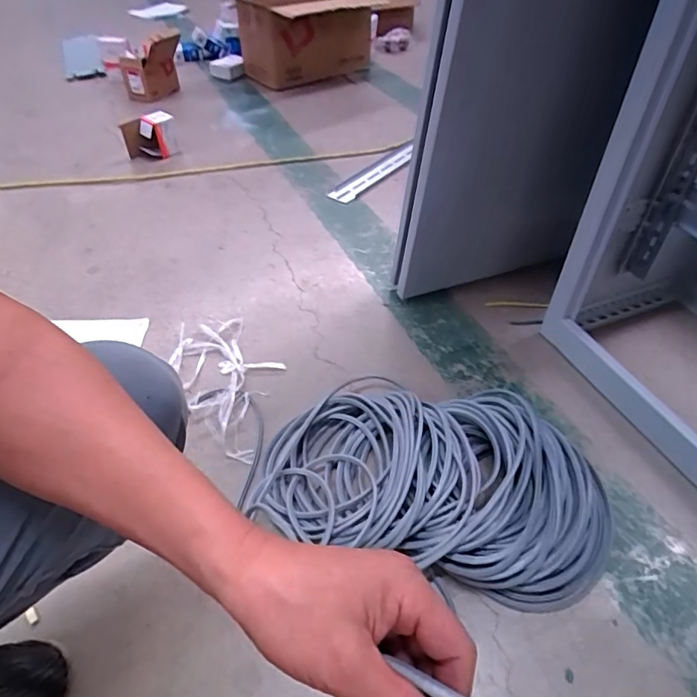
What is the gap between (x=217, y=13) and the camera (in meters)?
2.334

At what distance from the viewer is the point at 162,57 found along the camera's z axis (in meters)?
1.762

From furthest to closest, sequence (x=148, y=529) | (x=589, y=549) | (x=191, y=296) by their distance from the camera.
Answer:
(x=191, y=296), (x=589, y=549), (x=148, y=529)

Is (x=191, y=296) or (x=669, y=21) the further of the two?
(x=191, y=296)

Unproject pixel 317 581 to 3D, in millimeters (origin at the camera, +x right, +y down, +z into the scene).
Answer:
(-16, 119, 255)

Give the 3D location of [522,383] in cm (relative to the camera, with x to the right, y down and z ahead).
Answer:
(31.4, 6.3, 90.3)

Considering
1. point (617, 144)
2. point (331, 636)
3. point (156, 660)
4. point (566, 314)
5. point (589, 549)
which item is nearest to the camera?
point (331, 636)

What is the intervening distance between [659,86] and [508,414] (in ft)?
1.603

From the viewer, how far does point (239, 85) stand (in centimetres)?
192.5

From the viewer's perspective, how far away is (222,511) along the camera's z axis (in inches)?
11.07

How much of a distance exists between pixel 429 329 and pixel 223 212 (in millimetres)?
618

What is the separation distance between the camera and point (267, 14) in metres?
1.634

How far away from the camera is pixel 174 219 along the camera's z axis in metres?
1.250

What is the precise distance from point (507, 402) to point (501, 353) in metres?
0.170

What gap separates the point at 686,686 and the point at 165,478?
638 mm

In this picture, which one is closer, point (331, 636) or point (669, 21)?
point (331, 636)

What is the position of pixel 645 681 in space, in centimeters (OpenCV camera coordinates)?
(33.7, 37.8, 57.0)

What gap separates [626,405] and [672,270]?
0.383 m

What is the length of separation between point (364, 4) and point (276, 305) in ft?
5.023

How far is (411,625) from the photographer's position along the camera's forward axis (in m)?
0.257

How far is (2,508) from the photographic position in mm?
335

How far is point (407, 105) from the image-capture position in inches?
66.71

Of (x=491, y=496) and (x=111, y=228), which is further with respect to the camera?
(x=111, y=228)
